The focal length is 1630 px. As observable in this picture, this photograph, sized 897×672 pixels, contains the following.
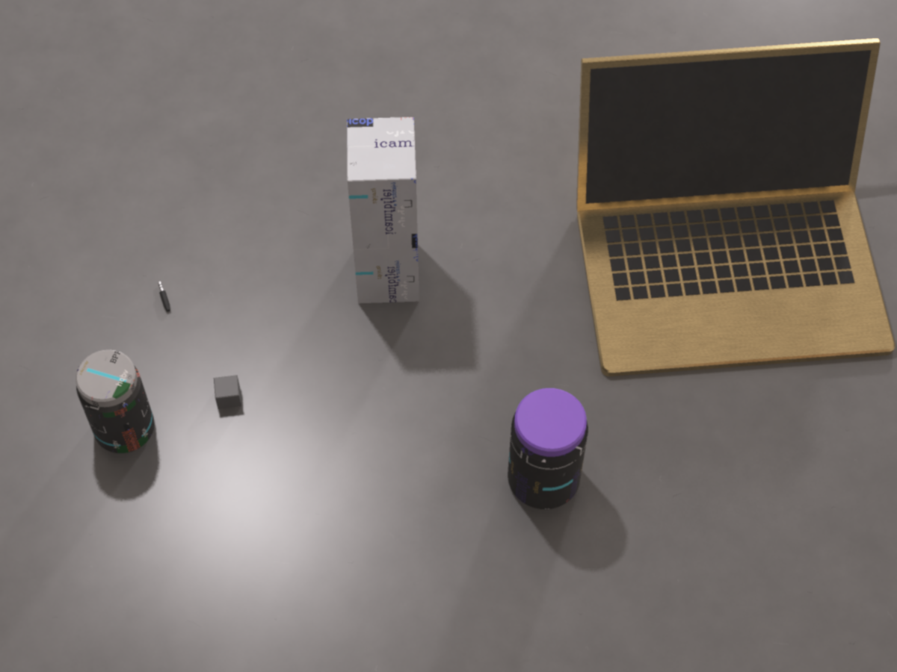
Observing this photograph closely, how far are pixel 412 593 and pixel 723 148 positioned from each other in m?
0.600

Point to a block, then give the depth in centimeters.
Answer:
[227, 392], 169.5 centimeters

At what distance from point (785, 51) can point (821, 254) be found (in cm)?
23.3

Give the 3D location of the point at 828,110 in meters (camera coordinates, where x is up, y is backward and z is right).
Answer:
(0.246, -1.768, 0.413)

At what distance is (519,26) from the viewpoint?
1984mm

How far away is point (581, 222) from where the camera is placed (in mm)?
1821

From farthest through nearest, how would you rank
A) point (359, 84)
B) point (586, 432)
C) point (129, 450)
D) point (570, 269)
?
point (359, 84) > point (570, 269) > point (129, 450) > point (586, 432)

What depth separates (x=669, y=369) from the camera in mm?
1731

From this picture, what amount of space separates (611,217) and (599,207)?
0.018 m

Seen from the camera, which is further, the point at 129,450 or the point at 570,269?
the point at 570,269

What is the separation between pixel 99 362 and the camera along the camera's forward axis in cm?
160.9

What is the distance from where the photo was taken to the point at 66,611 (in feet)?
5.241

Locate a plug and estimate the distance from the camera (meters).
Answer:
[164,298], 1.775 meters

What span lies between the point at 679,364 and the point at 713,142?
0.252m

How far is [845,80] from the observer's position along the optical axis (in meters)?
1.744

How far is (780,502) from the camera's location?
1659 millimetres

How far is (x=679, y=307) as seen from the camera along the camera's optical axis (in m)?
1.764

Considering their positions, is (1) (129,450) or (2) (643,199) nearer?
(1) (129,450)

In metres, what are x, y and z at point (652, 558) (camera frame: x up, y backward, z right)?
(-0.223, -1.627, 0.204)
